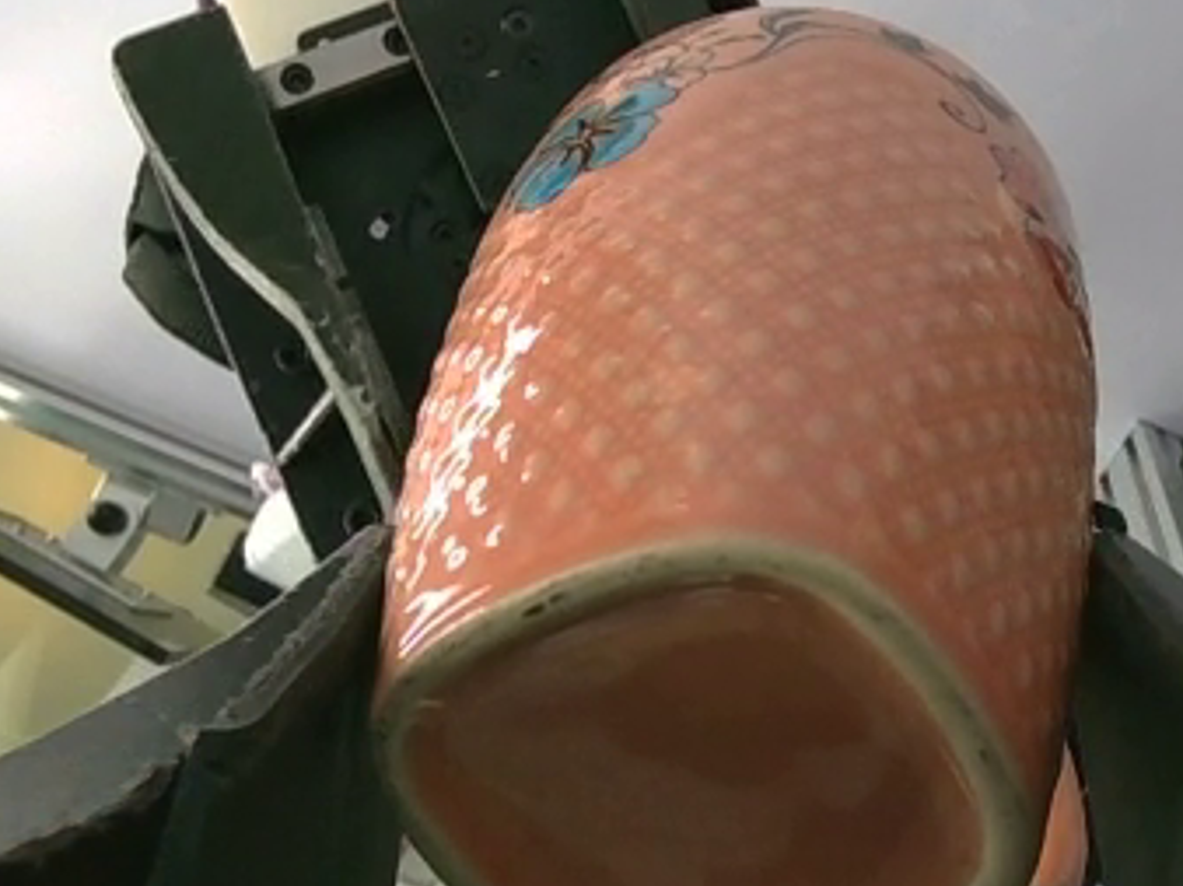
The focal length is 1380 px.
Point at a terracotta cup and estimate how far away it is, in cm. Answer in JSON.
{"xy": [740, 576], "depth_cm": 10.0}
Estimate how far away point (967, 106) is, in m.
0.154
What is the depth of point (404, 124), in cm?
24.5
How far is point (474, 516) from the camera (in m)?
0.110
